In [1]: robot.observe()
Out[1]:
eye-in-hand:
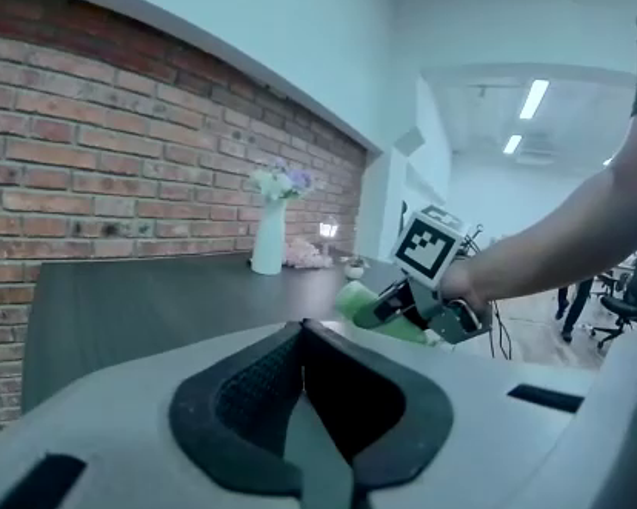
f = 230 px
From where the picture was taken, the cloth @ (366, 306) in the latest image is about 33 cm away.
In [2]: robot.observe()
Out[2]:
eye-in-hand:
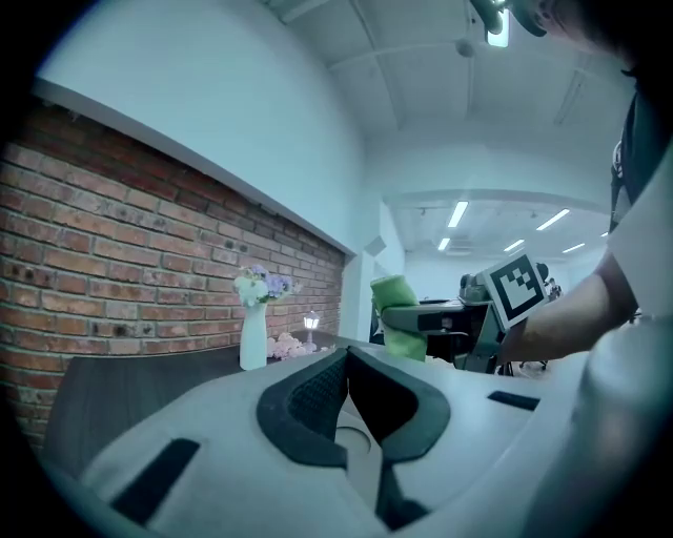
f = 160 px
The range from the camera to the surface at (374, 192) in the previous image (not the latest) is 162 cm.
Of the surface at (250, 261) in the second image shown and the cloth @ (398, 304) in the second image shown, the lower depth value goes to the cloth @ (398, 304) in the second image shown.
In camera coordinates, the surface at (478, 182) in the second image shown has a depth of 121 cm.
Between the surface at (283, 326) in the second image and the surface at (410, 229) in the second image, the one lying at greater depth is the surface at (410, 229) in the second image.
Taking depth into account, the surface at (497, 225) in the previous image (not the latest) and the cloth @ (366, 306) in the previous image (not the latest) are 602 cm apart.
